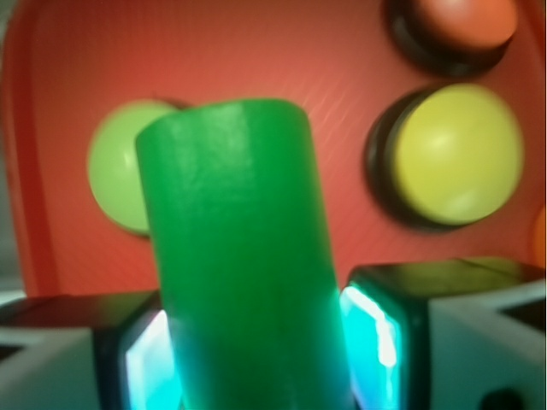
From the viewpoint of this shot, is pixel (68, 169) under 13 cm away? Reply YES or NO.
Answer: NO
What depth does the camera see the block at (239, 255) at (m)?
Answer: approximately 0.059 m
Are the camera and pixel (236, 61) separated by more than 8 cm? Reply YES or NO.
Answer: YES
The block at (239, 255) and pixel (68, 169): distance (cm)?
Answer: approximately 19.8 cm
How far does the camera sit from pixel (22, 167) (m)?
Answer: approximately 0.189 m
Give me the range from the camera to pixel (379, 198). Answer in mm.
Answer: approximately 181 mm
